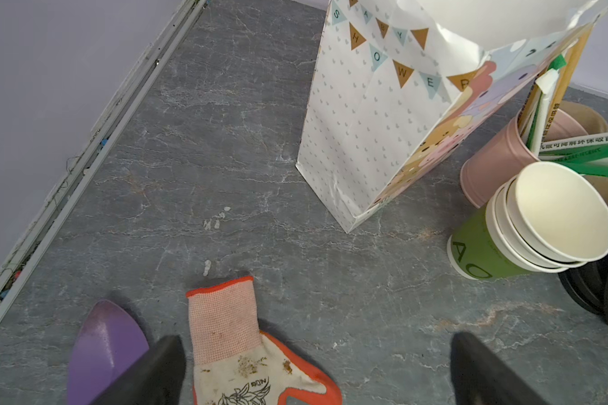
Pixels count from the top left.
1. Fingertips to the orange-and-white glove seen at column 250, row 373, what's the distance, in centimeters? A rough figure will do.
23 cm
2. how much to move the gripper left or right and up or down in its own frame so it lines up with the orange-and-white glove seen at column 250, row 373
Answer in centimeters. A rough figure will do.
6 cm to the left; 19 cm down
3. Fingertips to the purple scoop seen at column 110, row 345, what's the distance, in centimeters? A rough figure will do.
29 cm
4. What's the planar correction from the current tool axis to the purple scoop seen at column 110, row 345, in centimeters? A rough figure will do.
19 cm to the left; 17 cm down
